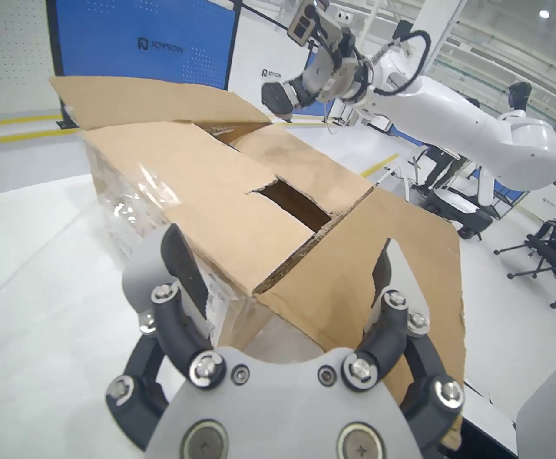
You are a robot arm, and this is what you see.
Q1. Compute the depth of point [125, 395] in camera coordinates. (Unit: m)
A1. ~0.061 m.

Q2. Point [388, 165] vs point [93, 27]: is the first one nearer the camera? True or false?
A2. False.

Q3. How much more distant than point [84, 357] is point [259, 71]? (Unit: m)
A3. ~2.235 m.

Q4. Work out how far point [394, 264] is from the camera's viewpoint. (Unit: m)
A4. ~0.096 m.

